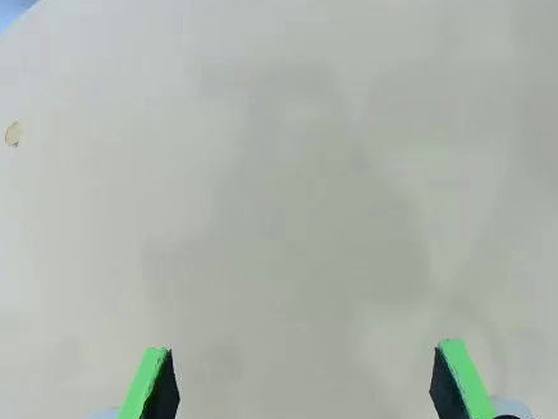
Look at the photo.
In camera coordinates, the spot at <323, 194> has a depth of 26 centimeters.
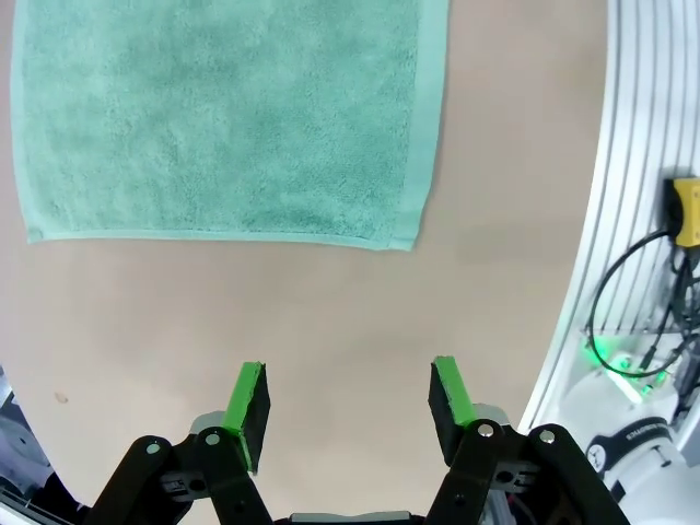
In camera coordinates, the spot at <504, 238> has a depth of 27 centimeters.
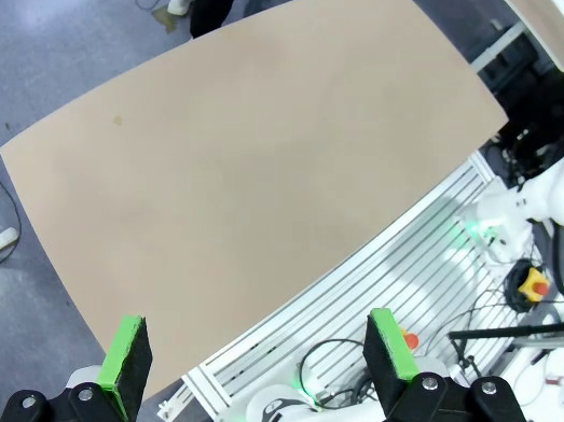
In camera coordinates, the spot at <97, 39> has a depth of 176 centimeters.
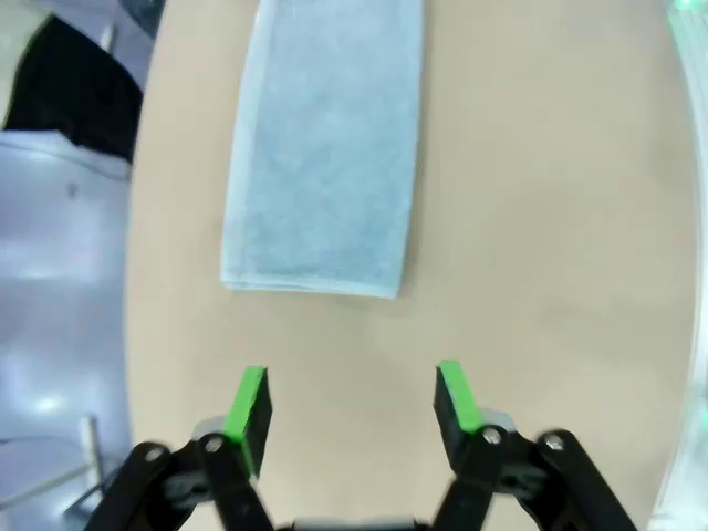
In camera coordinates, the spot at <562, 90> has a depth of 31 centimeters.
